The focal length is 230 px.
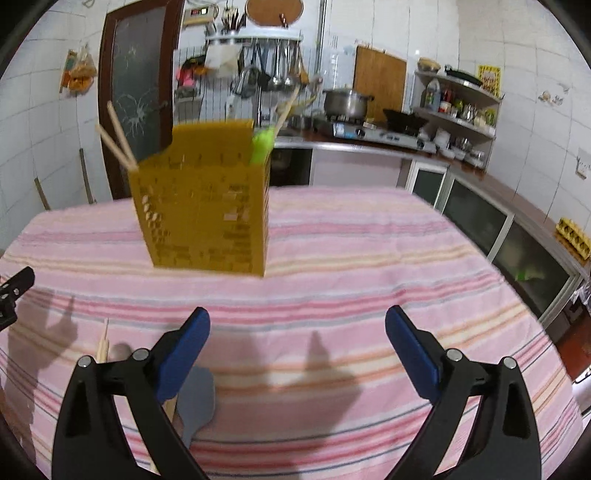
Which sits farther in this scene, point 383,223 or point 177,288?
point 383,223

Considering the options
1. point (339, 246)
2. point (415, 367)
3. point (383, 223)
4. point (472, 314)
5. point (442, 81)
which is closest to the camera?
point (415, 367)

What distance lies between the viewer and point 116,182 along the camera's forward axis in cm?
131.9

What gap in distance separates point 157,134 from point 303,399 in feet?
5.522

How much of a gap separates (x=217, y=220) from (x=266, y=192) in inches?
2.28

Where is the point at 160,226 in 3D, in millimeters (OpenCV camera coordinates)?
(-152, -18, 222)

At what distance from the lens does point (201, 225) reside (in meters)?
0.223

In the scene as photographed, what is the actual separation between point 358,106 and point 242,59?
0.754 metres

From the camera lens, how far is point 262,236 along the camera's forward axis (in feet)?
0.773

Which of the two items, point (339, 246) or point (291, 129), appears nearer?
point (339, 246)

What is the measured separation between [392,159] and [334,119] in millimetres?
387

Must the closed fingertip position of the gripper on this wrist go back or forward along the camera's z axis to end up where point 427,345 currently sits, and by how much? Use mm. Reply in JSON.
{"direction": "back", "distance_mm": 58}

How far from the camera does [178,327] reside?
188 millimetres

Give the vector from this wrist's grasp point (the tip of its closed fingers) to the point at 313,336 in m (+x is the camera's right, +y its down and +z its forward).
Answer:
(0.014, 0.050, 0.067)

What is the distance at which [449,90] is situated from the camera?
116.4 centimetres

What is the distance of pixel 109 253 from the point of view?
25.5cm

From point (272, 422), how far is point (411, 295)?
19.7cm

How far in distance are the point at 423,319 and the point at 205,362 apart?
0.714 ft

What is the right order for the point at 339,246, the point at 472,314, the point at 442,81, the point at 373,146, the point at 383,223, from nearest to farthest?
the point at 472,314, the point at 339,246, the point at 383,223, the point at 373,146, the point at 442,81

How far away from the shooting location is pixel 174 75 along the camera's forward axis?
100.2cm

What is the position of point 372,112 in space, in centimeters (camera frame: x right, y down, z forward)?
(55.2, -94.7, 139.3)

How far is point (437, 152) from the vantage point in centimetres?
132.7

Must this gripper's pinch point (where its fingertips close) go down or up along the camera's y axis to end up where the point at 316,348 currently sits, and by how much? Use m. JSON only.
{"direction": "down", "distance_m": 0.058}

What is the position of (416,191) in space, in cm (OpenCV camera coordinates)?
(72.5, -31.1, 121.8)

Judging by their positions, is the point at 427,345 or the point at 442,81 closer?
the point at 427,345

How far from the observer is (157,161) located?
0.767 feet

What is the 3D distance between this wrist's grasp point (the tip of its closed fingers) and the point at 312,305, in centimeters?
10.2
